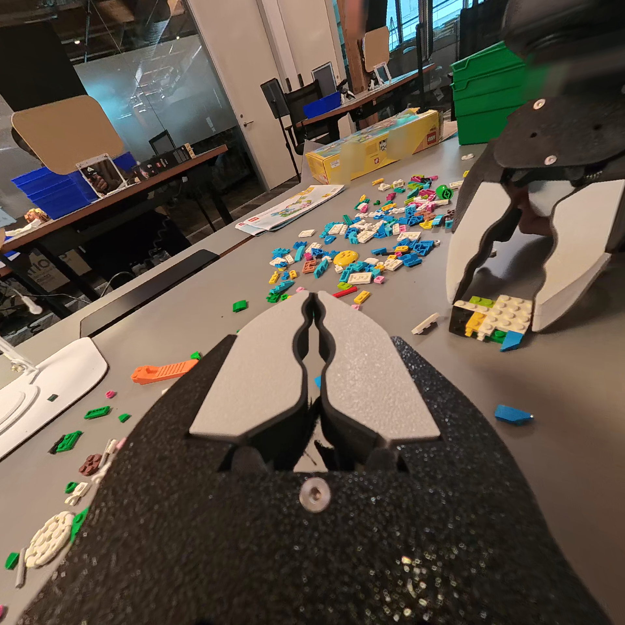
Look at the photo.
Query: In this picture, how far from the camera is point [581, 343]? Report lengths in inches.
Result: 6.3
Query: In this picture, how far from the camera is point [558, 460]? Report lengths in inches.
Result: 4.9
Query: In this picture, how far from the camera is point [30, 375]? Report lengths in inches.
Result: 13.8
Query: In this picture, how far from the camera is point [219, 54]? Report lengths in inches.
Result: 127.5
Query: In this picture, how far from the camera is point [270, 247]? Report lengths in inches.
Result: 17.5
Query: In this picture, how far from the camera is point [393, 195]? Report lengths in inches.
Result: 16.8
